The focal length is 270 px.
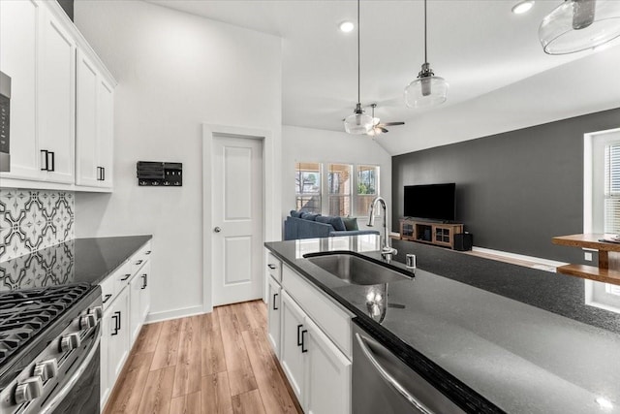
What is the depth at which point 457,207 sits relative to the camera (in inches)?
276

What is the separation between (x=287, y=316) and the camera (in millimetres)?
1730

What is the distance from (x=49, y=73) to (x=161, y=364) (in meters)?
2.10

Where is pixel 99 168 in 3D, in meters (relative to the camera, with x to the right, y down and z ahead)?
(-1.79, -0.33, 2.29)

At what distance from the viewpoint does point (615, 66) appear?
3768 mm

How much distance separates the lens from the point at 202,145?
301cm

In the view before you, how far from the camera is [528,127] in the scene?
217 inches

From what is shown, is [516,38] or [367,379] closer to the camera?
[367,379]

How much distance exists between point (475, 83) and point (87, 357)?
6189 mm

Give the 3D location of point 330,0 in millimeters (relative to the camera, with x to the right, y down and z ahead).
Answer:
(218, -2162, 2826)

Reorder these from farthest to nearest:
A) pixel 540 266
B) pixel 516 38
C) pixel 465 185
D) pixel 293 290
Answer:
pixel 465 185, pixel 540 266, pixel 516 38, pixel 293 290

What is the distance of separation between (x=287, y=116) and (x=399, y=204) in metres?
4.53

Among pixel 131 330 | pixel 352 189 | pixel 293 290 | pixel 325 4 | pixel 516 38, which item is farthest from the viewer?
pixel 352 189

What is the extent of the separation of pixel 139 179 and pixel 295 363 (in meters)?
2.37

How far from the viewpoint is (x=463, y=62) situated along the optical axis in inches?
163

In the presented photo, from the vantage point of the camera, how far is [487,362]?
0.60 meters

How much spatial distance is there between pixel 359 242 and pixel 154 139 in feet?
7.78

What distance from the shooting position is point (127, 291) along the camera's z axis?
1.91m

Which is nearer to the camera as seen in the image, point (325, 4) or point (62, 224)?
point (62, 224)

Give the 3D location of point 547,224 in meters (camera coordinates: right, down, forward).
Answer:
(4.57, 0.34, 5.18)

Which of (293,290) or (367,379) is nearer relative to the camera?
(367,379)

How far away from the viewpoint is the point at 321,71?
4.46 metres

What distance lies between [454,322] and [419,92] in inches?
61.6
